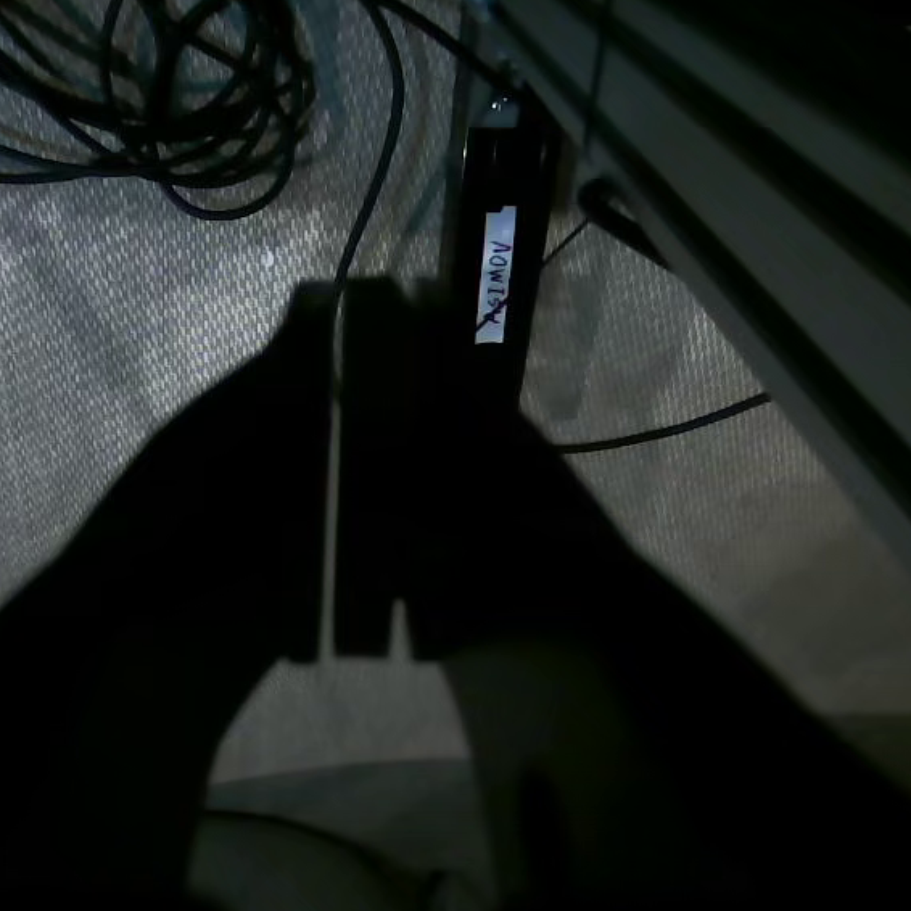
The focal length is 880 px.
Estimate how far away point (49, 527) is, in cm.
76.6
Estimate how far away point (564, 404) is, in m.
0.76
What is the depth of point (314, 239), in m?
0.63
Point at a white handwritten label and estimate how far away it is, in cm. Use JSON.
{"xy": [494, 271], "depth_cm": 60.4}
